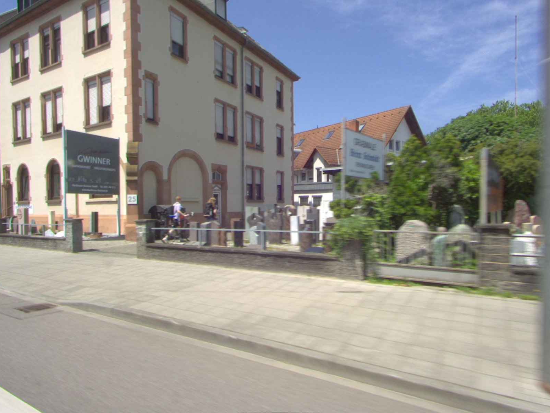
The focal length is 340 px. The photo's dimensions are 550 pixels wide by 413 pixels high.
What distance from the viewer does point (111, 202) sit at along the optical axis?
15245 millimetres

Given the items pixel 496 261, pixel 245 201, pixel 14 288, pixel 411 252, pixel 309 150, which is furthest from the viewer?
pixel 309 150

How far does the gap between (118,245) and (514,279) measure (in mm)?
12283

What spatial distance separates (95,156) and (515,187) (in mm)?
17299

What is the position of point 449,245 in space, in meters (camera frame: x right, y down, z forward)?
(2.91, 0.62, 5.60)

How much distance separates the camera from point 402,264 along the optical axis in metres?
6.12

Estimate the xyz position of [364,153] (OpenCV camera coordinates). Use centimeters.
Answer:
(212, -121, 798)

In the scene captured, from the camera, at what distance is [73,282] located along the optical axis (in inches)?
275

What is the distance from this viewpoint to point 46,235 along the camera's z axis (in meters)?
12.2

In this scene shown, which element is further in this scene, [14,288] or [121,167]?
[121,167]

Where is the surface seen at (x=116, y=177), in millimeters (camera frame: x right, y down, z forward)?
(-6505, -1149, 13933)

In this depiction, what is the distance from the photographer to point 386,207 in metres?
7.53

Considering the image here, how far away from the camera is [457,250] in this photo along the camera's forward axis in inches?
216

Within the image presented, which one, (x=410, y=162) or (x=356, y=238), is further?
(x=410, y=162)

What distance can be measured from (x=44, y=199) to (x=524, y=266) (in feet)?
67.8

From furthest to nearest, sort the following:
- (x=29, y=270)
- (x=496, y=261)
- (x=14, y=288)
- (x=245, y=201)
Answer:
1. (x=245, y=201)
2. (x=29, y=270)
3. (x=14, y=288)
4. (x=496, y=261)

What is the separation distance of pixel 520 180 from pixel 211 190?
13.9 metres

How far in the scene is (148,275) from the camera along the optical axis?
23.5 feet

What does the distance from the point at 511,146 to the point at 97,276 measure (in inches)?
556

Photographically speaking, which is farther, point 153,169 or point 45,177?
point 45,177

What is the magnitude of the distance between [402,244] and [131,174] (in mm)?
11470

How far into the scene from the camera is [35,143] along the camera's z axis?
60.6 ft

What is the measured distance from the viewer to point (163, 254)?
8905 millimetres
